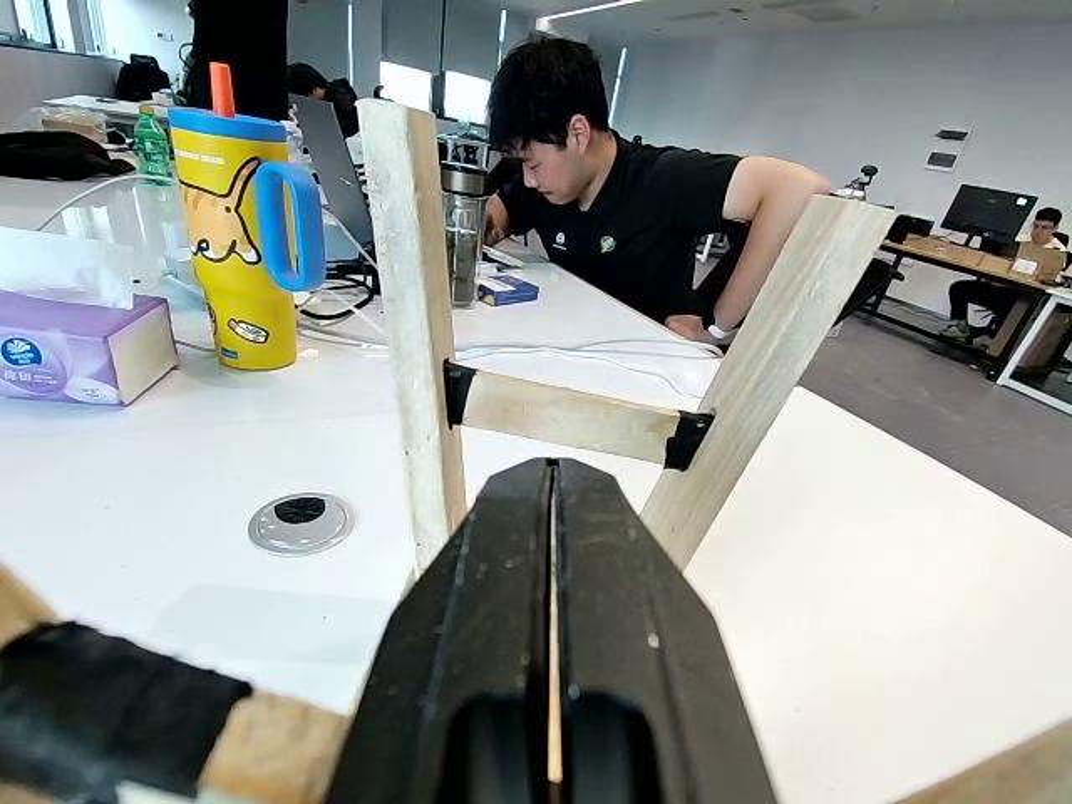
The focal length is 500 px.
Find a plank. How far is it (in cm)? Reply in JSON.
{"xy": [396, 133], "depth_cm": 15.4}
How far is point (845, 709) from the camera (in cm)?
25.4
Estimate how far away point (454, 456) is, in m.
0.211
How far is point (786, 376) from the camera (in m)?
0.178
